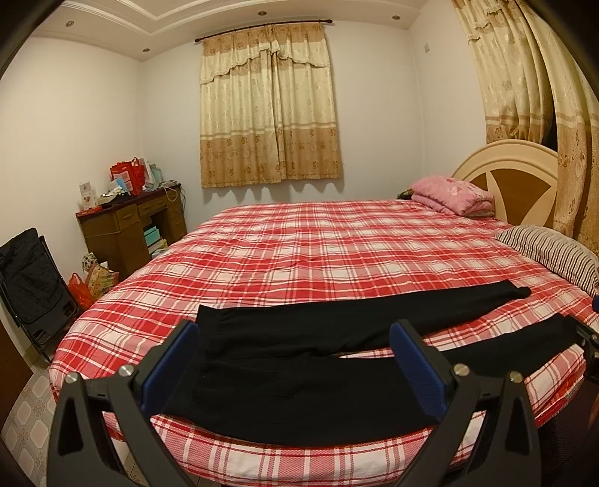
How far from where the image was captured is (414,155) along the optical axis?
200.9 centimetres

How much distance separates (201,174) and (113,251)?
1.219 m

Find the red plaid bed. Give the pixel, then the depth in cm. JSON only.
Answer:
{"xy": [337, 247], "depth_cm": 76.2}

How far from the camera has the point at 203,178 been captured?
2.205 meters

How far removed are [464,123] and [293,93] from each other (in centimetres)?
158.9

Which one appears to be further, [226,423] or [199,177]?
[199,177]

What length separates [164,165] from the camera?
2203 mm

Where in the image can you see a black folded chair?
(34, 285)

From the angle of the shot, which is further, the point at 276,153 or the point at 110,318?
the point at 276,153

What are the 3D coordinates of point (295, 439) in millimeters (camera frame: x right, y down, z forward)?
(4, 220, 206)

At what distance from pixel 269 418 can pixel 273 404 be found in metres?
0.023

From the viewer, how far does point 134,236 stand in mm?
1540

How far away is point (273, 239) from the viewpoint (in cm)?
86.0

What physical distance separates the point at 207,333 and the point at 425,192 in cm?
149.6

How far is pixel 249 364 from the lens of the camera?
0.313 meters

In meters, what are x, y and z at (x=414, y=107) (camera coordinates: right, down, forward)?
(1.296, -1.560, 1.795)

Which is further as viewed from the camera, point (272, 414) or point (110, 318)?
point (110, 318)

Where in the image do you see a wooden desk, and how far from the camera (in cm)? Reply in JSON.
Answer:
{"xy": [131, 225], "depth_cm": 150.8}

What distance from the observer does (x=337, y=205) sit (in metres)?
1.396

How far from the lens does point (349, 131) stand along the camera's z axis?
2.002 meters
